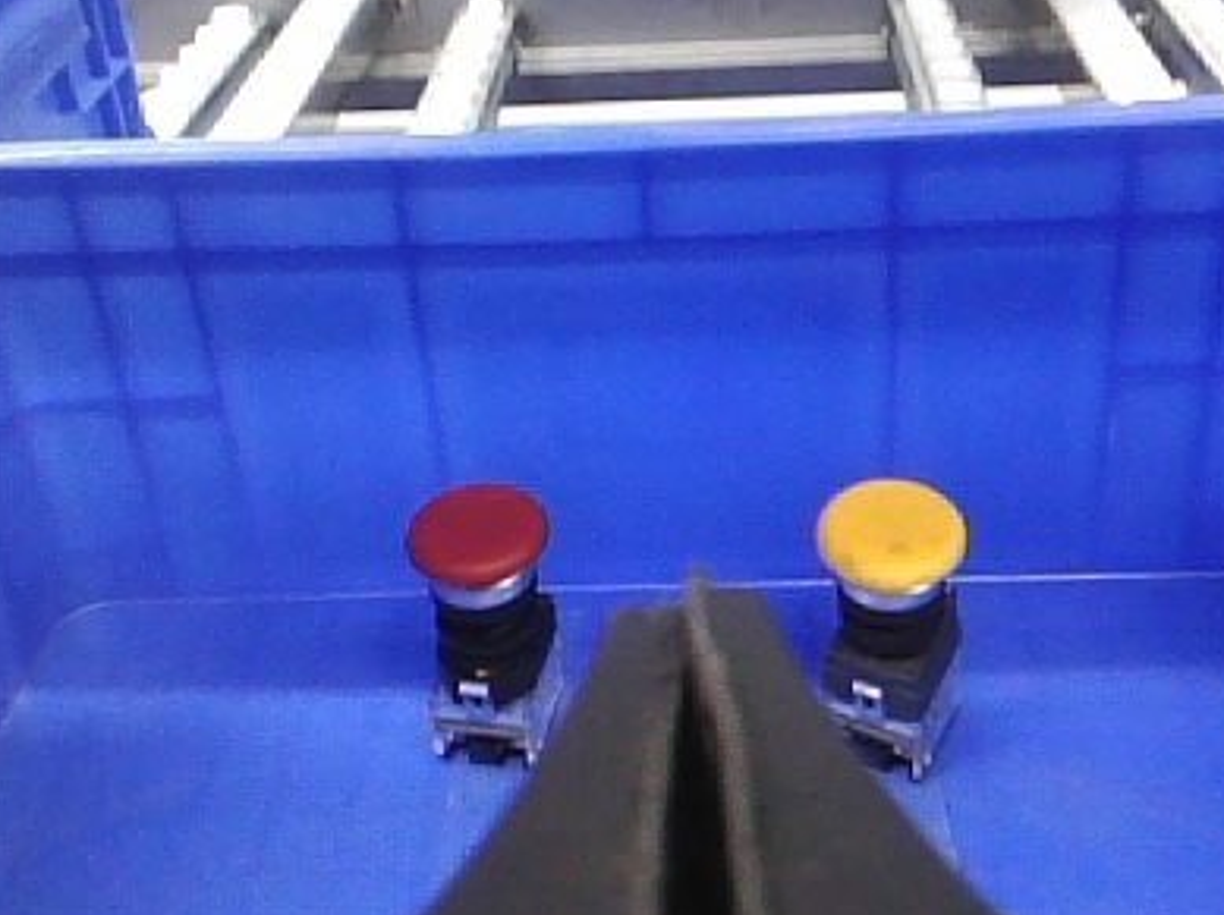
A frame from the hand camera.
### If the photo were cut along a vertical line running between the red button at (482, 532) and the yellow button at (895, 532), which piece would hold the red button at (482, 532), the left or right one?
left

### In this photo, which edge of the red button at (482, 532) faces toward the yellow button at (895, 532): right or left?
right

